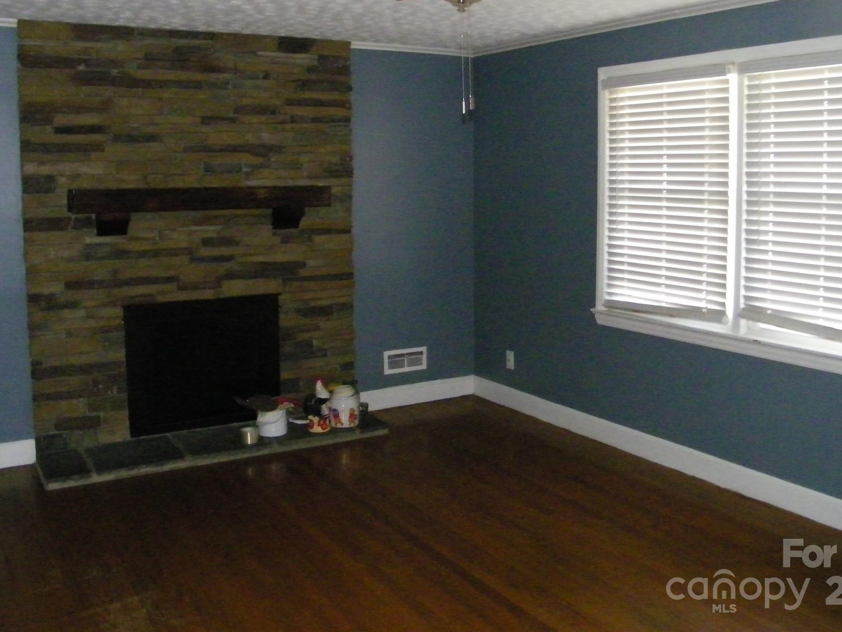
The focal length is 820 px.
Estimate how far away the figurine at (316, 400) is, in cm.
510.0
